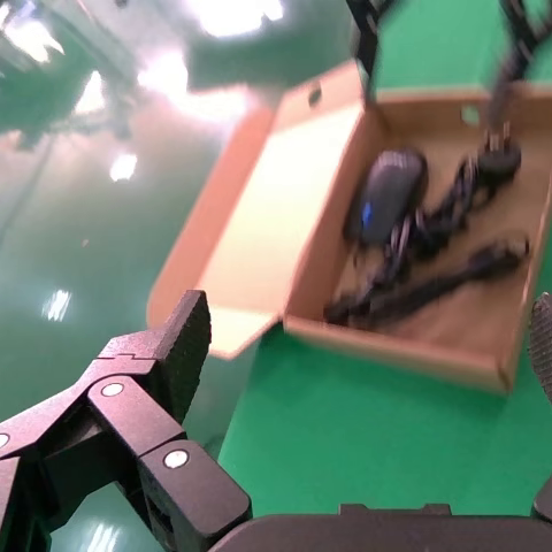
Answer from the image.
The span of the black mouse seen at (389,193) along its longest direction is 10 centimeters.
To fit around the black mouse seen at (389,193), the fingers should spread 5 centimeters.
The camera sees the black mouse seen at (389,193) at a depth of 45 centimeters.
